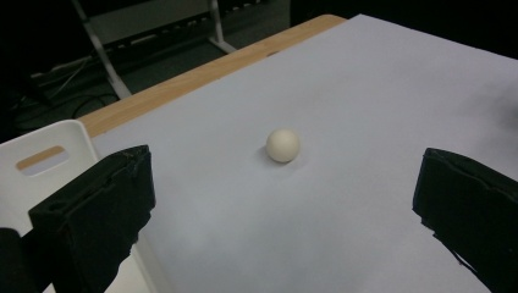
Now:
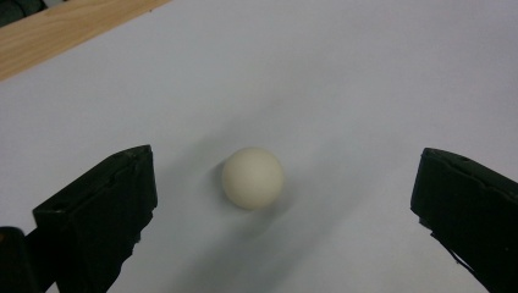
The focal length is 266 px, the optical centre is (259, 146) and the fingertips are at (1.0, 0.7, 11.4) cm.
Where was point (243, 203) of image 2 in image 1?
[275, 156]
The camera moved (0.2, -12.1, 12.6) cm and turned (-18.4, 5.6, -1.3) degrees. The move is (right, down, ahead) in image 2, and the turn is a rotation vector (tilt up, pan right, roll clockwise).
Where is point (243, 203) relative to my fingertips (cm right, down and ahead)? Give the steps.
Same point in image 1: (275, 156)
Lens distortion: small
Without the rotation = (275, 156) rotated by (18.4, -5.6, 1.3) degrees = (250, 69)
Shift in y = 69 − 203 = -134 px
Pixels from centre = 69 − 146 = -77 px
Depth = (focal length × move down − pixels from centre × move ahead) ÷ shift = (266 × (-12.1) − (-77) × 12.6) ÷ (-134) = (-3218.6 − (-970.2)) ÷ (-134) = -2248.4 ÷ (-134) = 16.8 cm
Right of the camera = (x − centre x) × depth ÷ focal length = (243 − 259) × 16.8 ÷ 266 = -1.0 cm
Down from the camera = (y − centre y) × depth ÷ focal length = (203 − 146) × 16.8 ÷ 266 = 3.6 cm
Offset = (right, down, depth) − fingertips = (-1.0, 3.6, 16.8) − (1.0, 0.7, 11.4) = (-2.0, 2.9, 5.4) cm
Between the fingers? no
